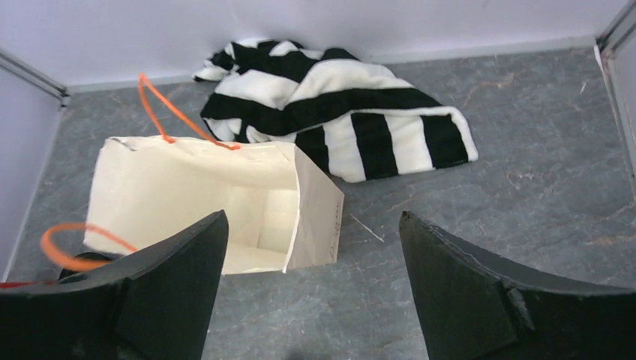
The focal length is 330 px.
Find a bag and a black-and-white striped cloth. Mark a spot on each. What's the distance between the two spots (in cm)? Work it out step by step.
Bag: at (169, 179), depth: about 38.1 cm
Black-and-white striped cloth: at (314, 99), depth: about 56.7 cm
Gap across the image: about 22.1 cm
Depth gap = 56.7 - 38.1 = 18.6 cm
Straight-line distance = sqrt(gap across the image^2 + depth gap^2) = sqrt(22.1^2 + 18.6^2) = 28.9 cm
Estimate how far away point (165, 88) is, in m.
0.722
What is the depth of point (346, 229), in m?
0.531
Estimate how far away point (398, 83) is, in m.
0.566
